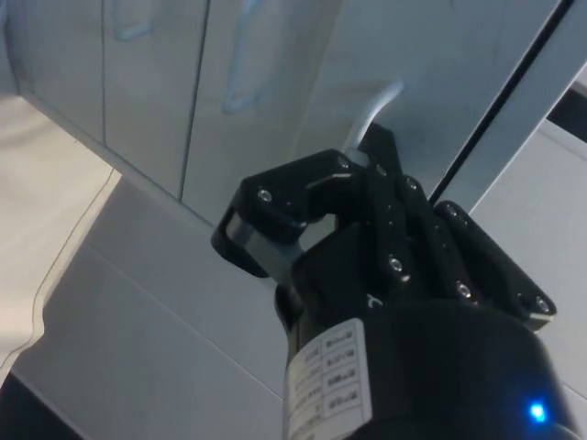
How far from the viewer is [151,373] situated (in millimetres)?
1362

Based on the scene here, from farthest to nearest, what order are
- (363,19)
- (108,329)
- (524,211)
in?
1. (108,329)
2. (524,211)
3. (363,19)

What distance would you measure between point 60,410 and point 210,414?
42.7 cm

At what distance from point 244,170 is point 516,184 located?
909 mm

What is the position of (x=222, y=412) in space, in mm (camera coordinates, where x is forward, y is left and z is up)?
(1311, 171, -428)

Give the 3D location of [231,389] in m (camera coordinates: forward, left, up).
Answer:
(1.302, 0.149, -0.370)

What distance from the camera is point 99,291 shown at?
139.5 cm

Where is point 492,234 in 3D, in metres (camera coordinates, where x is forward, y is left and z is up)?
(1.143, -0.401, -0.008)

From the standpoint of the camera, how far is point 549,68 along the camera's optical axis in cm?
20.9

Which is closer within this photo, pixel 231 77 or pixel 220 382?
pixel 231 77

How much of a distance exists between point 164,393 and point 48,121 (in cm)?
98.6

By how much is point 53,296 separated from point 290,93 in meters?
1.323

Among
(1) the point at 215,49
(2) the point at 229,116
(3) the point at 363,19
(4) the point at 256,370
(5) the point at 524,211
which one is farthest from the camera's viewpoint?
(4) the point at 256,370

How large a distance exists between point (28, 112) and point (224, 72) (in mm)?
250

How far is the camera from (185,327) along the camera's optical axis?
132.9 centimetres

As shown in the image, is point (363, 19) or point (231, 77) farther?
point (231, 77)

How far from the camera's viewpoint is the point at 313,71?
0.906 feet

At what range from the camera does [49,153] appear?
1.762 ft

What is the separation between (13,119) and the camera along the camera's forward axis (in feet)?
1.542

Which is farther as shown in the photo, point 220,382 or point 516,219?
point 220,382

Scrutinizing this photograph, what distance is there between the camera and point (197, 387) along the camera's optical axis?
1327 millimetres

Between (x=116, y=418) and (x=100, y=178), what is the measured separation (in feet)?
3.145

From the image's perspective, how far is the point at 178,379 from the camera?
52.78 inches
